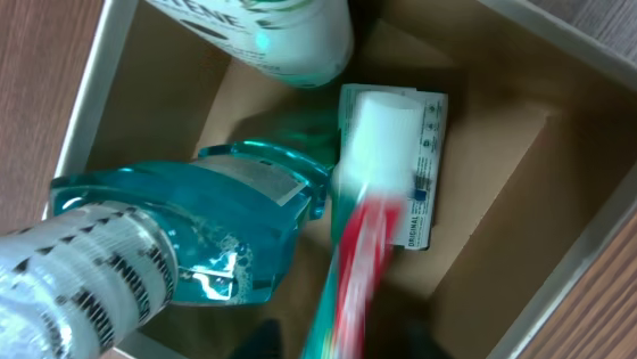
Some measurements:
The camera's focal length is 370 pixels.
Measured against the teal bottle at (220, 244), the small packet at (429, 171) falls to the right in the image.
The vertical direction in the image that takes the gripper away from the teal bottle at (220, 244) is down.
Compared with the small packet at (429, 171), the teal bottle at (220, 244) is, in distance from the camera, closer.
